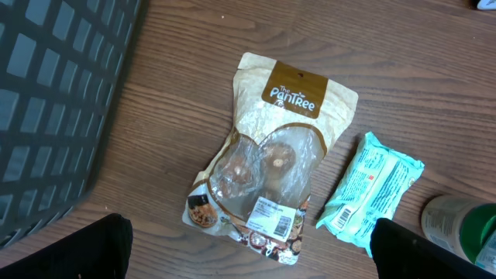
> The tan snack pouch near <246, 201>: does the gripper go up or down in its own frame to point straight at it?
Down.
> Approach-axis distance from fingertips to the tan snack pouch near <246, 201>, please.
Roughly 15.3 cm.
